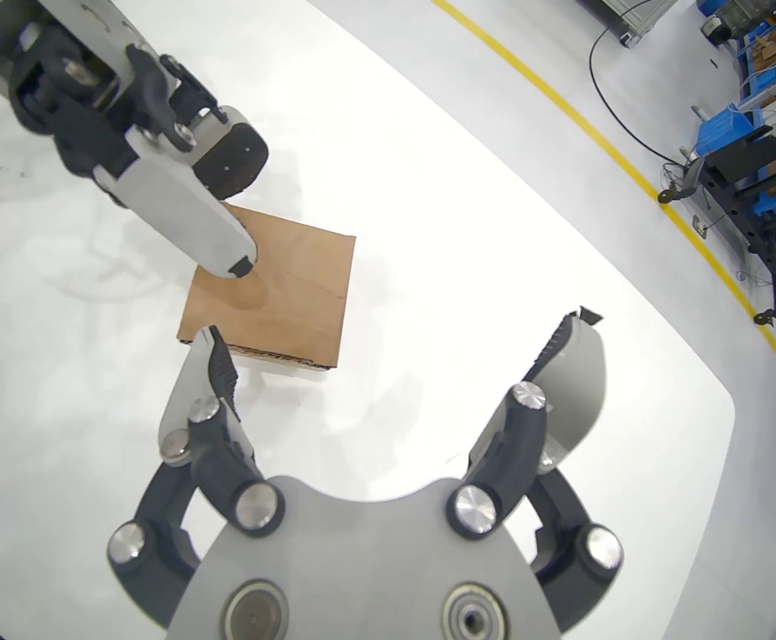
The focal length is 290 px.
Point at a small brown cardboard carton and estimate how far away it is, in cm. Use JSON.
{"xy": [284, 312], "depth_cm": 15.9}
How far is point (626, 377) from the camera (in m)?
0.305
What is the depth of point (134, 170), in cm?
8.5
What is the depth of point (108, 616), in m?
0.174
